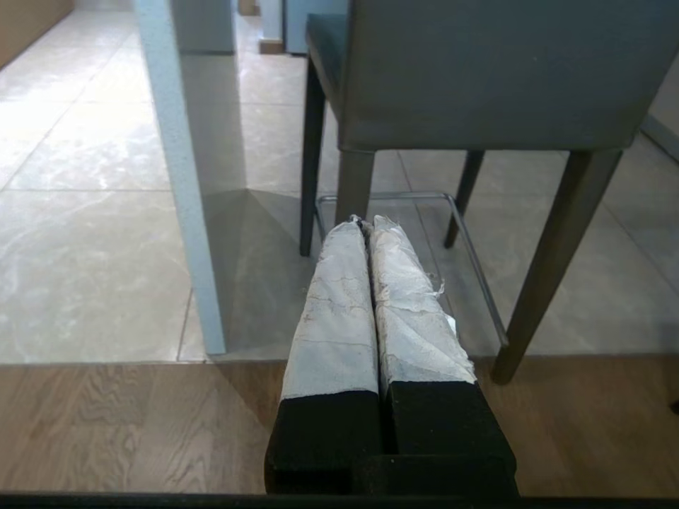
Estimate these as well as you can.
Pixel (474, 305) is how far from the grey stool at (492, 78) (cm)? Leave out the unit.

69.8

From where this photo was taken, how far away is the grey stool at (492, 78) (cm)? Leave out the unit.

51.0

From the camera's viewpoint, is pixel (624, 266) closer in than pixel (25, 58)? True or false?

True.

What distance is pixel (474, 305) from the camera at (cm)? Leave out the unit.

111.4

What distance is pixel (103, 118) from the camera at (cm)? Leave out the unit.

165.9

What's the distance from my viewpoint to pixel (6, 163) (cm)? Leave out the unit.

140.2

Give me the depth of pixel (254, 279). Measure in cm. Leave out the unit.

111.4

